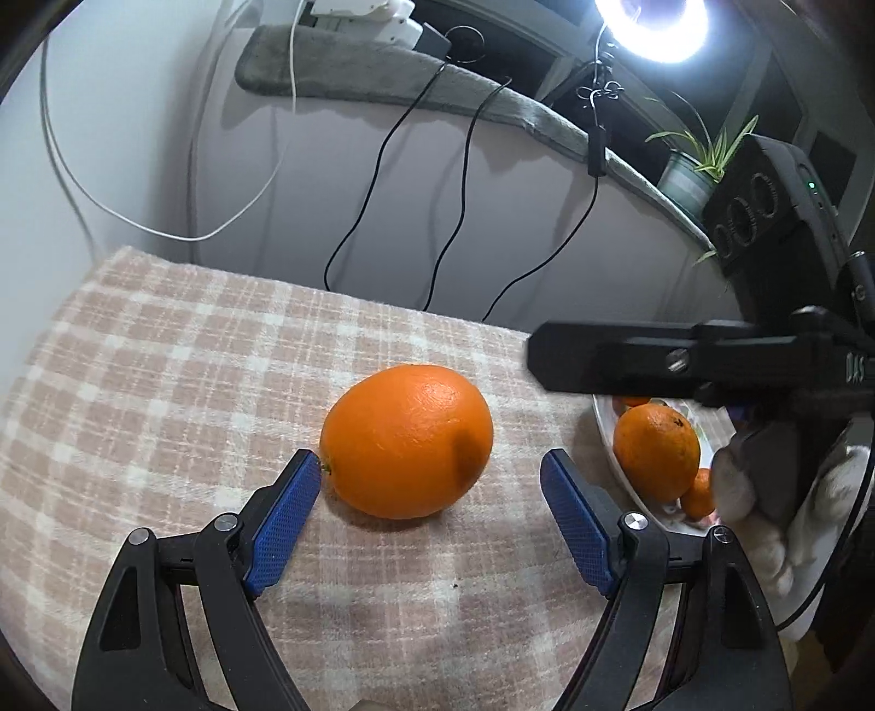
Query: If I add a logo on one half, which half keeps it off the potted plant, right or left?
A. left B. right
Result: A
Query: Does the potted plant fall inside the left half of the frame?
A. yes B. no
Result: B
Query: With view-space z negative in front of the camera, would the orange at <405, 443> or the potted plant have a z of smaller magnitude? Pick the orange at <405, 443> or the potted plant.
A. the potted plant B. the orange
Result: B
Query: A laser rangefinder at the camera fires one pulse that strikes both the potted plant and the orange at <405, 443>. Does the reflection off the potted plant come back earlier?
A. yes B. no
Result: B
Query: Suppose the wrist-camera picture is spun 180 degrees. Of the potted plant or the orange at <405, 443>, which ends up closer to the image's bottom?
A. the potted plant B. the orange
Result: A
